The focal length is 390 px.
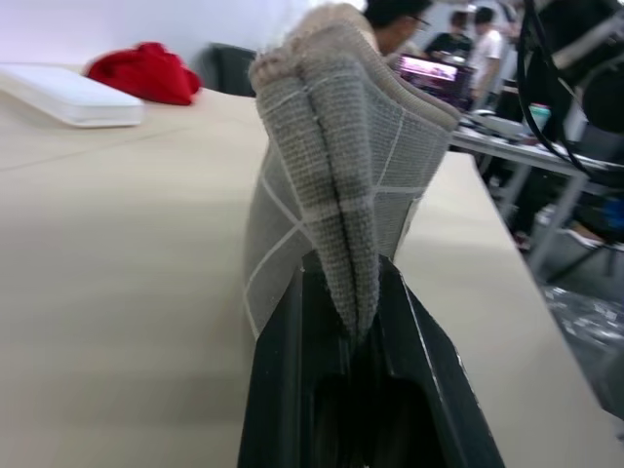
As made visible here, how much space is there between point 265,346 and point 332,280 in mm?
15

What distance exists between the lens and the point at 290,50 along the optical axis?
68 mm

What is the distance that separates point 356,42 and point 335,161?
29mm

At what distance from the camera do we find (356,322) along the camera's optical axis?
64 mm

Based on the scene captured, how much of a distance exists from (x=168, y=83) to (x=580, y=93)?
542 mm

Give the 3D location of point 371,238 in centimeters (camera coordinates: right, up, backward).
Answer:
(1.0, 0.0, -6.3)

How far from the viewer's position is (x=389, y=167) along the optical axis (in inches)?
4.34

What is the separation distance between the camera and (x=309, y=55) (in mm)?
64

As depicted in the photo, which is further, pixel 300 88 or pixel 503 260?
pixel 503 260

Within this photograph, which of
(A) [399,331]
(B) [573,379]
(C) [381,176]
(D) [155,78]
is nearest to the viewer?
(A) [399,331]

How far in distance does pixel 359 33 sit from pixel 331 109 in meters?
0.024

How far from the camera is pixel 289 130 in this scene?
2.47 inches

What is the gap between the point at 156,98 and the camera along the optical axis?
0.608m

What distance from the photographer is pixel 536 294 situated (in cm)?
31.1

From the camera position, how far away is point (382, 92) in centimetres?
9.0

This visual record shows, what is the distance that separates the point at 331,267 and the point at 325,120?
2.4cm

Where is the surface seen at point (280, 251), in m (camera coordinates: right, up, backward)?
(-0.009, -0.005, -0.112)

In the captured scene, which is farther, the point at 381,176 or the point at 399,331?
the point at 381,176

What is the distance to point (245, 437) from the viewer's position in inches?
2.15

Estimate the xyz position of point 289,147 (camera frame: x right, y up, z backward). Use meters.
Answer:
(-0.004, 0.014, -0.063)

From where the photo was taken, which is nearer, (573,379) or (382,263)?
(382,263)

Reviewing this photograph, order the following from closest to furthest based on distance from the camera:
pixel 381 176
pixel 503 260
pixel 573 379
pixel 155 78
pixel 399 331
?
pixel 399 331 < pixel 381 176 < pixel 573 379 < pixel 503 260 < pixel 155 78
